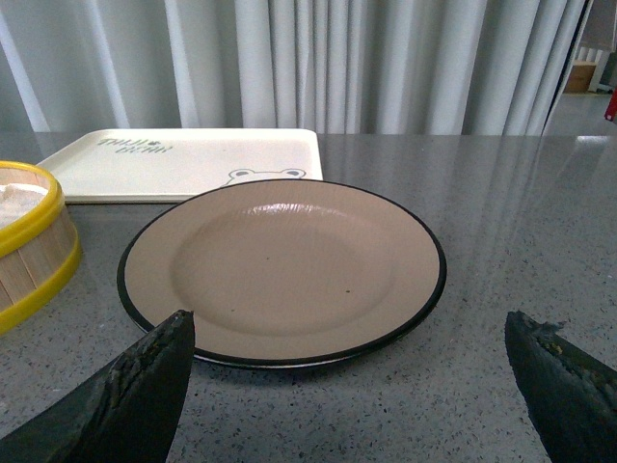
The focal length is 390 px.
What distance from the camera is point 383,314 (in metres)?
0.224

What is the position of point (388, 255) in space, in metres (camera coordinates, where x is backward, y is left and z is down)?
(-0.293, -0.061, 0.014)

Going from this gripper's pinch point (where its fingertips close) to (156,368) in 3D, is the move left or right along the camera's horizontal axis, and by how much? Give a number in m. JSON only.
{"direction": "left", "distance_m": 0.039}

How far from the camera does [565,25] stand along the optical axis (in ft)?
1.958

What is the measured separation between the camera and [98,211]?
42.9 cm

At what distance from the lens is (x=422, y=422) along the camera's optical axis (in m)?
0.208

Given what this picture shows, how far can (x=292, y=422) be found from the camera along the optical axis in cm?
20.8

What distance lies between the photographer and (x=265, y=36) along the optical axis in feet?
1.967

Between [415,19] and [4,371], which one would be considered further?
[415,19]

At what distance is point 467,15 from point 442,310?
53.0cm

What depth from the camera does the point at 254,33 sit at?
0.595 meters

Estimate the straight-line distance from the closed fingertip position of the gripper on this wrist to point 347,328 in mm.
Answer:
119

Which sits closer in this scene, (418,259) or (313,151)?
(418,259)

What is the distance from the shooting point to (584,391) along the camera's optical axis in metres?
0.073

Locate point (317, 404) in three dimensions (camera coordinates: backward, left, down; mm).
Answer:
(-218, -5, 96)

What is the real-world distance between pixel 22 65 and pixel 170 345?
0.762 m

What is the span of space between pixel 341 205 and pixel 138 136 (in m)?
0.491

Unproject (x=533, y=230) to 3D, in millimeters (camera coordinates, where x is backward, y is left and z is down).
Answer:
(-398, -234, -7)

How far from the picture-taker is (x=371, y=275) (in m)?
0.284

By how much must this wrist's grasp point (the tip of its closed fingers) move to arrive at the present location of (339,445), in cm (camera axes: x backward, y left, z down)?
(-9.7, -0.8, 8.6)

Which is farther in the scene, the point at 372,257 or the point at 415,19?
the point at 415,19

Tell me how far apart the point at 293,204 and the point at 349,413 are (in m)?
0.195

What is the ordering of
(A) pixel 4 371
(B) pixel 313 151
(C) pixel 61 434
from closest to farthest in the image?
(C) pixel 61 434
(A) pixel 4 371
(B) pixel 313 151

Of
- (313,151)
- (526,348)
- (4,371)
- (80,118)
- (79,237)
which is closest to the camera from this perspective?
(526,348)

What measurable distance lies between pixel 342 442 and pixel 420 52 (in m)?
0.638

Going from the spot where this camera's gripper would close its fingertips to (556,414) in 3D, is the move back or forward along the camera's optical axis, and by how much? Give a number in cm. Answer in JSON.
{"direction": "back", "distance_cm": 2.0}

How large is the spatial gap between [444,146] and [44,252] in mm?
591
